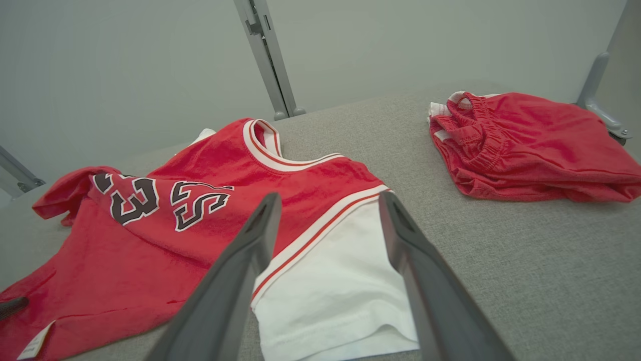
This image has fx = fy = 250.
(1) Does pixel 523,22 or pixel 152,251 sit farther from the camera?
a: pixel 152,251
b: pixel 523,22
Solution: b
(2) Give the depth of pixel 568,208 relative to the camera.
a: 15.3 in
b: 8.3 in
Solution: b
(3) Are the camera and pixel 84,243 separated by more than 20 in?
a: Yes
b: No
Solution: b
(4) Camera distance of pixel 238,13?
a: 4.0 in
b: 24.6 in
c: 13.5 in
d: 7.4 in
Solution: b
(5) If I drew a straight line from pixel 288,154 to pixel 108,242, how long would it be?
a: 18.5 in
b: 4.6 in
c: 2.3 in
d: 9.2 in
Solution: d
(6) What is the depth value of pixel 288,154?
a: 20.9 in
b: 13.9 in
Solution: b
